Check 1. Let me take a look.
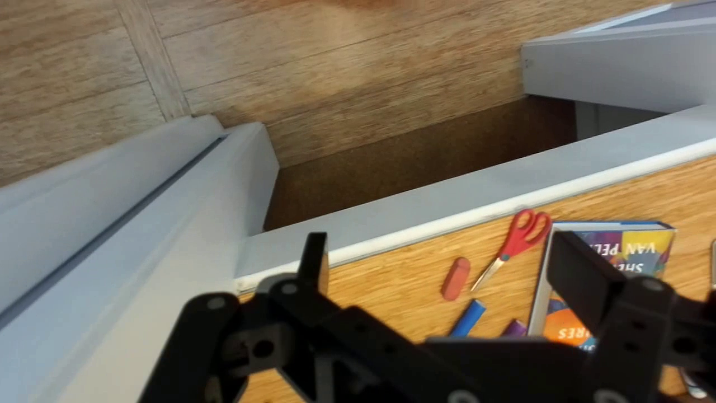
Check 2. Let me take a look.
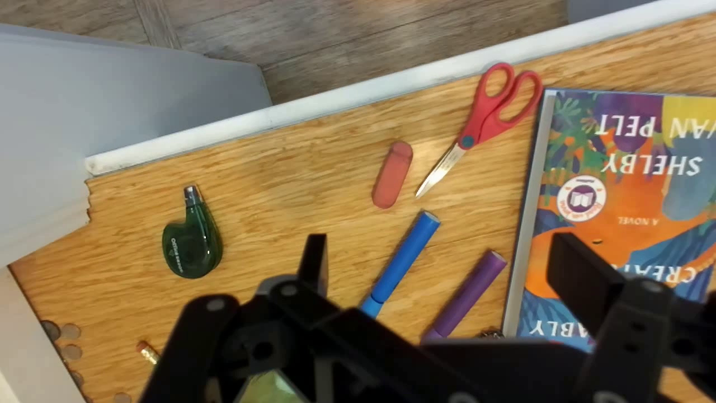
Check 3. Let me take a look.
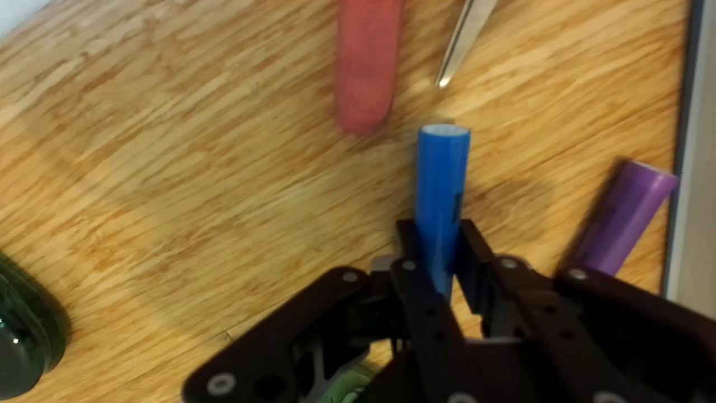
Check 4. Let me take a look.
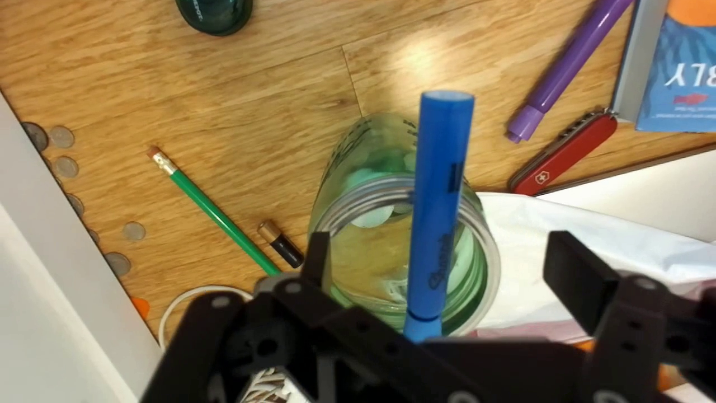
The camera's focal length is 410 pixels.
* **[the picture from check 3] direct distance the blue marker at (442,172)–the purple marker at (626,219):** 3 in
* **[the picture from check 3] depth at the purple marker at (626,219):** 6 in
